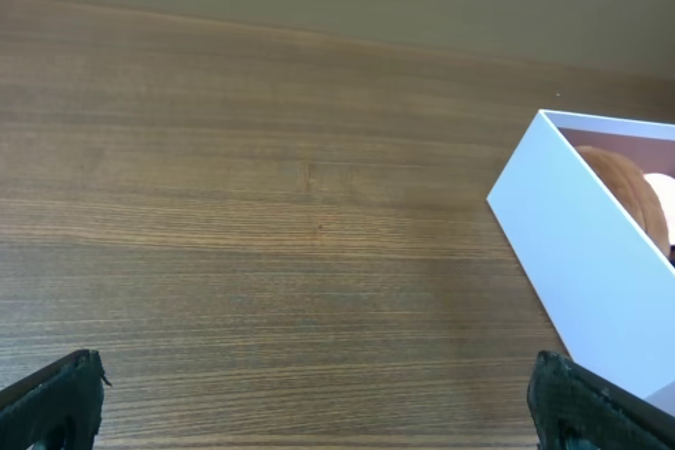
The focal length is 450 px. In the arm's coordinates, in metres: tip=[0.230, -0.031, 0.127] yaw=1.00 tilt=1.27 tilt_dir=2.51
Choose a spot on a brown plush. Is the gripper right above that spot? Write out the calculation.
Brown plush: at (620, 174)
Going straight down, the gripper lands: below the picture
Error right in the picture ≈ 0.209 m
Error up in the picture ≈ 0.181 m
Picture right, in the arm's axes = (cos(yaw), sin(yaw)) = (cos(1.00), sin(1.00)) = (0.540, 0.841)
Picture up, in the arm's axes = (-sin(yaw), cos(yaw)) = (-0.841, 0.540)
Move = error right · picture right + error up · picture up = 0.209 · (0.540, 0.841) + 0.181 · (-0.841, 0.540) = (-0.039, 0.274) m
Target = tip + move = (0.230, -0.031) + (-0.039, 0.274) = (0.191, 0.243) m
Length of the move = √((-0.039)² + 0.274²) = 0.277 m
Lined up (within 0.02 m)? 0.277 ≥ 0.02, so no
